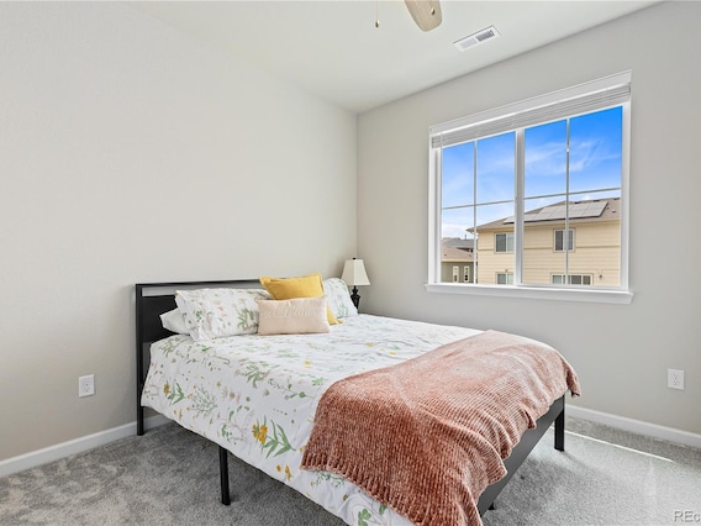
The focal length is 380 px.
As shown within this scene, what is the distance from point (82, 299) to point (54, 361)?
36 centimetres

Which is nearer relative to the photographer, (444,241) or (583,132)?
(583,132)

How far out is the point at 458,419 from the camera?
3.95 ft

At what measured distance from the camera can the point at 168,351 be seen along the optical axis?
2.25 metres

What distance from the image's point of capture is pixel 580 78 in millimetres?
2580

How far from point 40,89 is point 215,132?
101cm

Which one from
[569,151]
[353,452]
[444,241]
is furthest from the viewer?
[444,241]

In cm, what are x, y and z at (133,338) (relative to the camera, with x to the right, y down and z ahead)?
(-139, 49, 248)

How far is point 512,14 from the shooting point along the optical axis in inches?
93.6

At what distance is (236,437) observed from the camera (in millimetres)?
1685

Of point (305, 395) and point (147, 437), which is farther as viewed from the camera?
point (147, 437)

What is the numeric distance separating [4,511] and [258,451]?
1189 mm

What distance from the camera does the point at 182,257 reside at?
8.78 feet

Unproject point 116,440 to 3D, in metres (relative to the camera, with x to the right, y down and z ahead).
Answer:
(-1.44, 1.09, 2.39)

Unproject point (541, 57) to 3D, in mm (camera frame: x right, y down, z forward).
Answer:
(1379, -1485, 2750)

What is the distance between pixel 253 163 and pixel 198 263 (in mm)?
928

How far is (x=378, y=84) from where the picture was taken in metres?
3.34

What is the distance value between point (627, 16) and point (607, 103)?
513mm

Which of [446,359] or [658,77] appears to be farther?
[658,77]

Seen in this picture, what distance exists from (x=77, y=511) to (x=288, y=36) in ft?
9.59

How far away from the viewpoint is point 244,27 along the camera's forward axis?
258 cm

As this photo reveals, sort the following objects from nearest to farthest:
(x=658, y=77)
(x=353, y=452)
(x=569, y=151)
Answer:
(x=353, y=452) → (x=658, y=77) → (x=569, y=151)

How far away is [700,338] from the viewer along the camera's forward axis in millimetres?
2166
